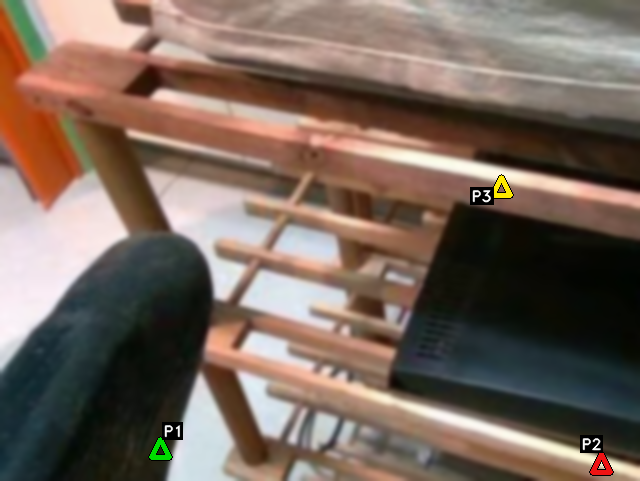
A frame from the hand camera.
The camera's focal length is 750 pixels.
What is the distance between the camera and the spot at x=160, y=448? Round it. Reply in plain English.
3 inches or so.

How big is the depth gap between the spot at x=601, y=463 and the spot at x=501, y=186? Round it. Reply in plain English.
About 4 inches.

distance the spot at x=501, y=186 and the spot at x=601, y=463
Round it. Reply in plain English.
The distance is about 7 inches.

